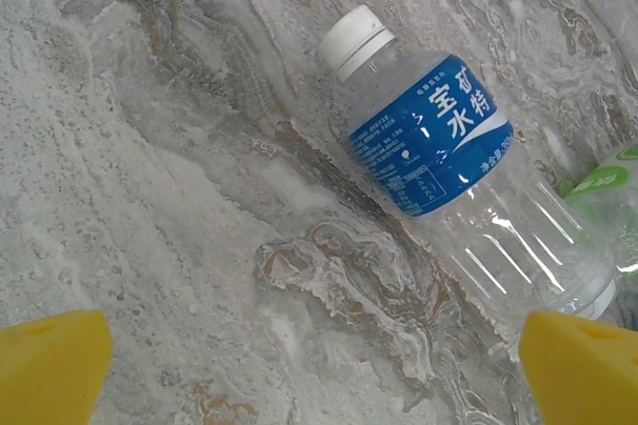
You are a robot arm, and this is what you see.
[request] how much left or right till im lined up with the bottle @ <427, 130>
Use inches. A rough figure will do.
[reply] Right: 2 inches
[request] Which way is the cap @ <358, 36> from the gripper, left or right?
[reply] Right
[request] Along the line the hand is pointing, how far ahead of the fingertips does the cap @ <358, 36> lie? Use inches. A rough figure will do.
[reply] 5 inches
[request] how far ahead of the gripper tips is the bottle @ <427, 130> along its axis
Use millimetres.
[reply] 87 millimetres
